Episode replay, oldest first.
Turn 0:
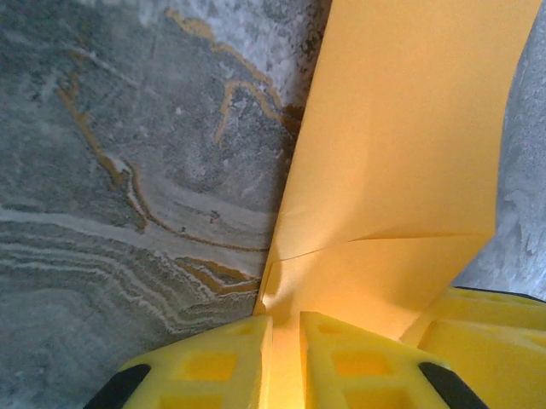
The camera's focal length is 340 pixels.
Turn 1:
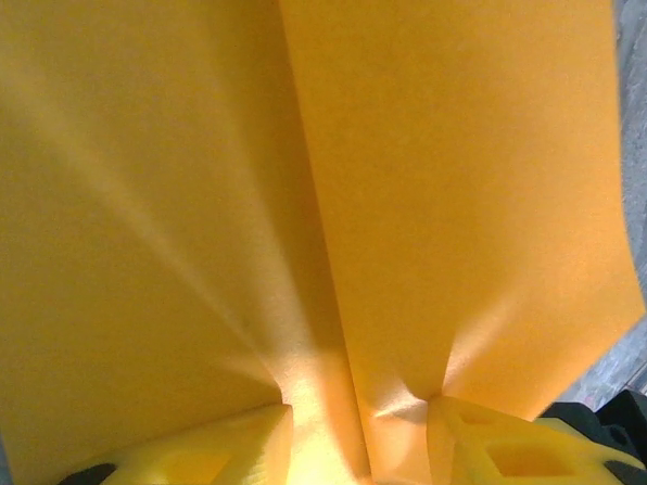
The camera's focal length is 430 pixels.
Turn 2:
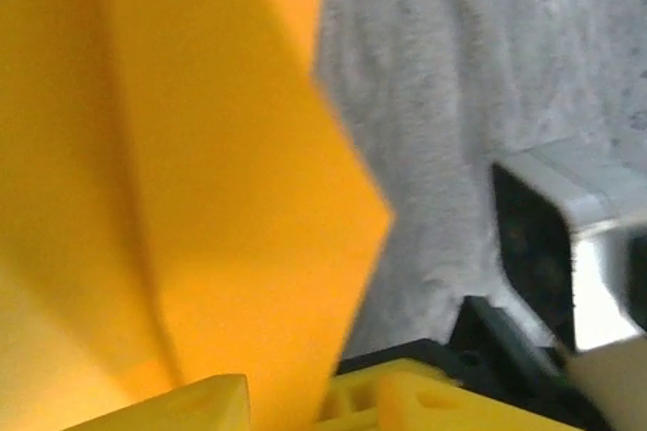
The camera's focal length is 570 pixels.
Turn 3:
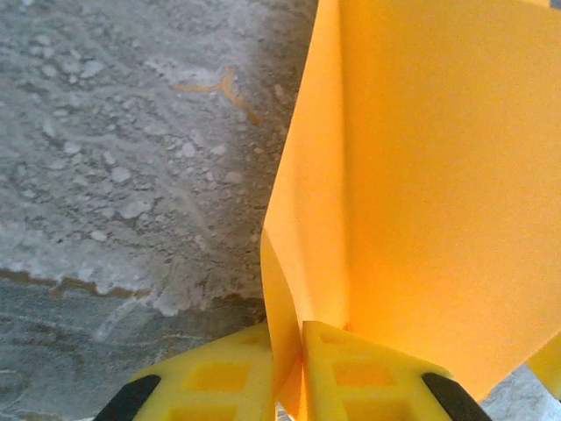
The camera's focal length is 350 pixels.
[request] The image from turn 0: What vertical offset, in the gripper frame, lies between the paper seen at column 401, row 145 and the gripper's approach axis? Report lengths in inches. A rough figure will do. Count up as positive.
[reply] +2
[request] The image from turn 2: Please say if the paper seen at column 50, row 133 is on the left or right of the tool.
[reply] left
